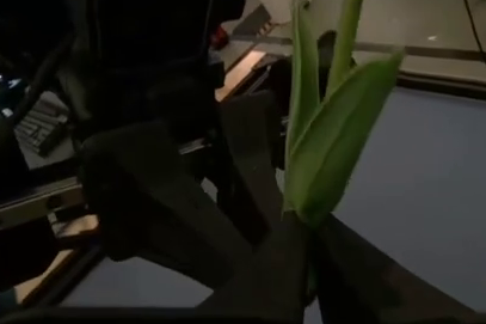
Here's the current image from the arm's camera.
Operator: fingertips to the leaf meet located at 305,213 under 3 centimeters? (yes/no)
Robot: yes
